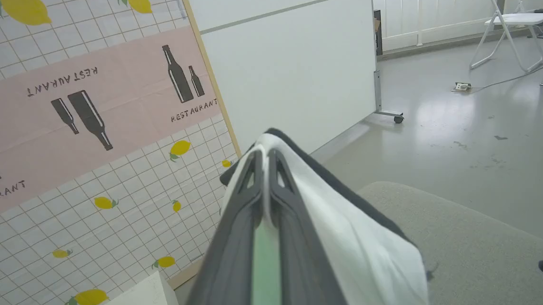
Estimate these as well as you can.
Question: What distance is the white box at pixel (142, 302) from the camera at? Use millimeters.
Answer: Approximately 784 millimeters.

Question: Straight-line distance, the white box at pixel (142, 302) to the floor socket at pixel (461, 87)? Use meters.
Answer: Approximately 2.442 meters.

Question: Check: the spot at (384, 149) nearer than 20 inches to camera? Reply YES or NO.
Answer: NO.

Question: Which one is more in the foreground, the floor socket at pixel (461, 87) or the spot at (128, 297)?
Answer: The spot at (128, 297).

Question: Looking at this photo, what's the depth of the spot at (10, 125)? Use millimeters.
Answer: Approximately 509 millimeters.

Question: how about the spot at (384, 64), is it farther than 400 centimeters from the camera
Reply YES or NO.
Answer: NO.

